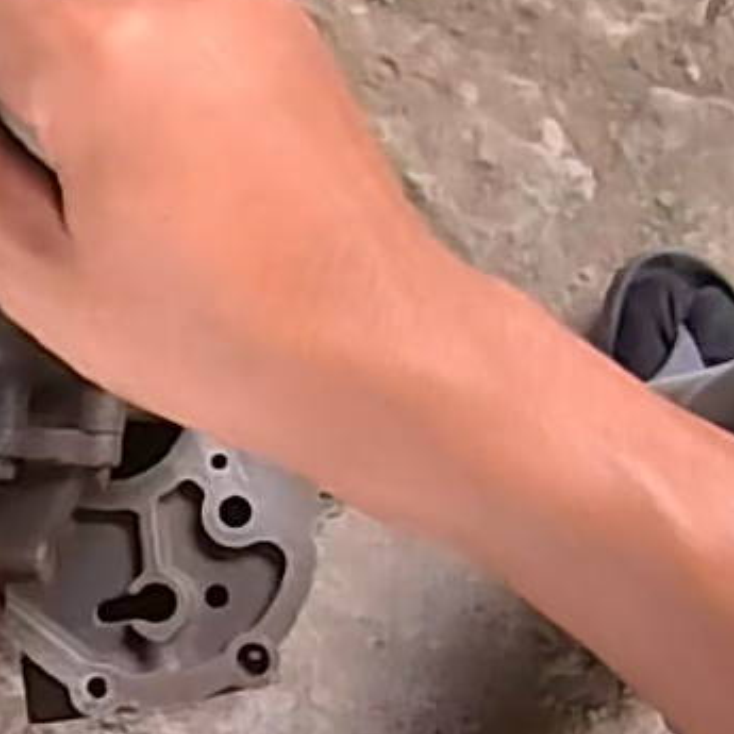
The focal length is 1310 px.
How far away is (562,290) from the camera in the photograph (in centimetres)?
82.7

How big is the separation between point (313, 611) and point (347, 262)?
22.39 inches

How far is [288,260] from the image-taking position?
9.00 inches

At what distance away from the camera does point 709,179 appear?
0.85 meters

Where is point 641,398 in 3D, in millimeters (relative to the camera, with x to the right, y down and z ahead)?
(53, 7, 255)

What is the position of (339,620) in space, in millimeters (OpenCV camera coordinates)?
(-17, 153, 777)

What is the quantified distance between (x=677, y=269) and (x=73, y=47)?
2.048ft

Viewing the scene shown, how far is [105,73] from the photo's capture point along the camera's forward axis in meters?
0.21

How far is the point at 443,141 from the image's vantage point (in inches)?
32.20

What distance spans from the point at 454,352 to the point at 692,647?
2.94 inches

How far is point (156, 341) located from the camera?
0.755 feet

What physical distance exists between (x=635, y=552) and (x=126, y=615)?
317 mm

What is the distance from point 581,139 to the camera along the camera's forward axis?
0.84 metres

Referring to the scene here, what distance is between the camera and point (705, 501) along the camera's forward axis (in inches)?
9.66

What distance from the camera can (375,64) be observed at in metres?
0.84

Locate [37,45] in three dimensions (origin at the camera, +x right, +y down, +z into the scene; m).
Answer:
(-0.052, -0.050, 0.210)

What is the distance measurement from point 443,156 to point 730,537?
23.37 inches

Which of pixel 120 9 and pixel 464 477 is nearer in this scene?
pixel 120 9
